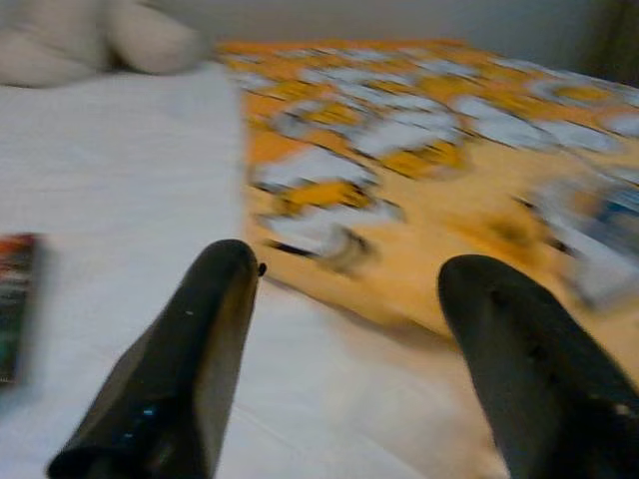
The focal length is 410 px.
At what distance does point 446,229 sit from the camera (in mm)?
315

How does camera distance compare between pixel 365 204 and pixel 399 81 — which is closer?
pixel 365 204

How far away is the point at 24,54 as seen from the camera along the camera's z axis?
87.5 centimetres

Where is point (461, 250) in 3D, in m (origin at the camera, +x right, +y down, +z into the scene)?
(0.102, 0.011, 0.288)

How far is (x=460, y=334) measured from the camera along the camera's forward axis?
9.3 cm

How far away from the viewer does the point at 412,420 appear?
9.33 inches

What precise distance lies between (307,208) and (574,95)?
26.23 inches

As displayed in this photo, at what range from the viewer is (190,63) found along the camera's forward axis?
3.208ft

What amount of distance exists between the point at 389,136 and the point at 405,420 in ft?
1.44

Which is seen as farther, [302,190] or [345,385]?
[302,190]

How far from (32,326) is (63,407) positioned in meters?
0.08

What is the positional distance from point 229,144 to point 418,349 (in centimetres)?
42.8

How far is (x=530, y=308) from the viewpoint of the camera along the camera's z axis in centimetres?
7.2

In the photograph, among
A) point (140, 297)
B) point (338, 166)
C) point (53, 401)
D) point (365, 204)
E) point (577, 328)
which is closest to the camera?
point (577, 328)

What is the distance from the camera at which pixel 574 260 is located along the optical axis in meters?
0.25

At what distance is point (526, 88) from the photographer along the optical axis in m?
0.82

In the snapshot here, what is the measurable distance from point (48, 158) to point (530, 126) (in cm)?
70.4

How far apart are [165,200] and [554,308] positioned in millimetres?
440

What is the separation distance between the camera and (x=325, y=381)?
256 mm

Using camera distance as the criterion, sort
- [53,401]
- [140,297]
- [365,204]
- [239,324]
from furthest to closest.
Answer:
[365,204], [140,297], [53,401], [239,324]

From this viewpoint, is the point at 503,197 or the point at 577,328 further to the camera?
the point at 503,197

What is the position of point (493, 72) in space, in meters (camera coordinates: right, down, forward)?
(0.398, -0.372, 0.918)

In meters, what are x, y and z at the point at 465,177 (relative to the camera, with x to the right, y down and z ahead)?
(0.173, -0.069, 0.476)
